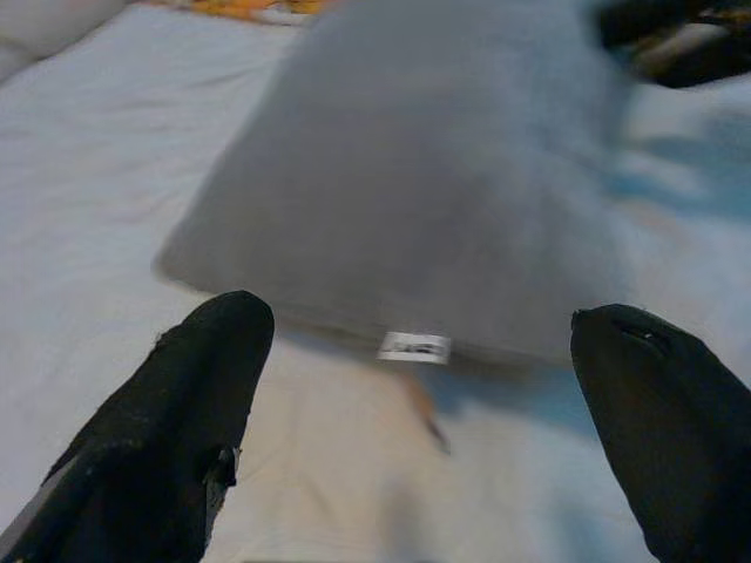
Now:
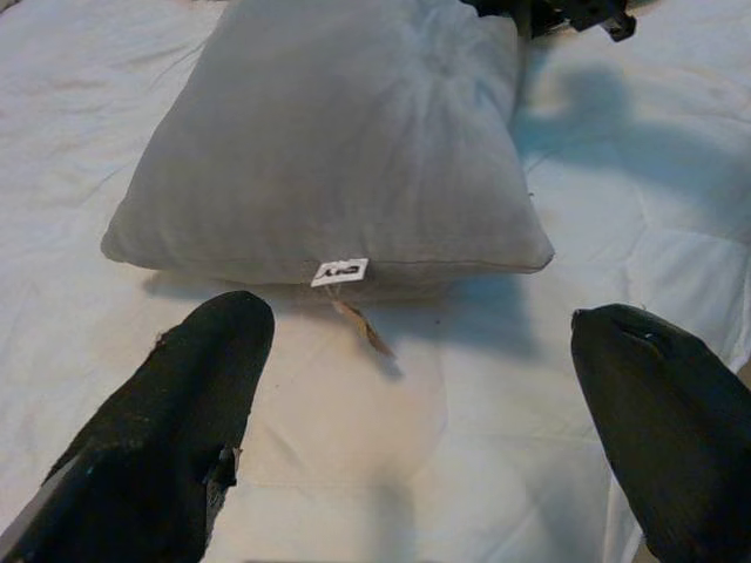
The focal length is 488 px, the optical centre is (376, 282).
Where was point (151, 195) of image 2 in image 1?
[210, 223]
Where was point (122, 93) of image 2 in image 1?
[188, 114]
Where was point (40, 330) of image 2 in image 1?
[87, 344]
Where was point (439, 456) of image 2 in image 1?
[487, 529]
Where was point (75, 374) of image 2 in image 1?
hidden
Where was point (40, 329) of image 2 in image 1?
[88, 342]
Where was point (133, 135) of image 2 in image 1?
[194, 155]
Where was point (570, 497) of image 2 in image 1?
out of view
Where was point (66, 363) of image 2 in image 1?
[108, 380]
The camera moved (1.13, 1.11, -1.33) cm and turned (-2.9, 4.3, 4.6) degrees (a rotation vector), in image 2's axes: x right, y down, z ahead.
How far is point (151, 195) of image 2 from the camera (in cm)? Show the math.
In image 1: (210, 223)
Lens distortion: small
Without the rotation = (210, 223) rotated by (2.9, -4.3, -4.6) degrees = (161, 211)
Disparity in y = 211 - 195 = 16 px
Pixels from centre = 211 - 282 = -71 px
Depth = (focal length * move down - pixels from centre * move ahead) / disparity = (488 * 1.11 - (-71) * (-1.33)) / 16 = (541.68 - 94.43) / 16 = 447.25 / 16 = 28.0 cm
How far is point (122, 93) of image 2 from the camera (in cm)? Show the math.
In image 1: (188, 114)
Lens distortion: small
Without the rotation = (188, 114) rotated by (2.9, -4.3, -4.6) degrees = (126, 98)
Disparity in y = 98 - 93 = 5 px, too small to triangulate
Estimated depth ~ 56.1 cm
